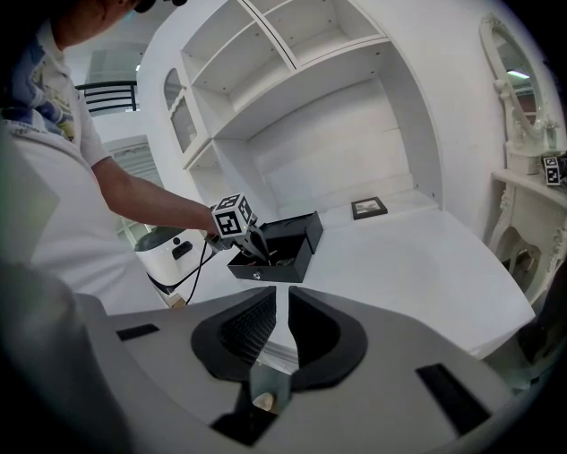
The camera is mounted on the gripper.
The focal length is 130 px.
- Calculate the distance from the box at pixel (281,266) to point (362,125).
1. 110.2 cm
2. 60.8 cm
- 2
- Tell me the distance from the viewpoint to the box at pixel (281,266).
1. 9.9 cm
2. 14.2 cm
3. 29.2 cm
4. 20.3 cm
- 3
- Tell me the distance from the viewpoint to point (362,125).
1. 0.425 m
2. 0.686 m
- 1
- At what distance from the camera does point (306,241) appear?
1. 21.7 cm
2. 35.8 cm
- 2
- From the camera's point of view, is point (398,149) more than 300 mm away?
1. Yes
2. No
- 1
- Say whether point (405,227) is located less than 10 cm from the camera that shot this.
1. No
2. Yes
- 1
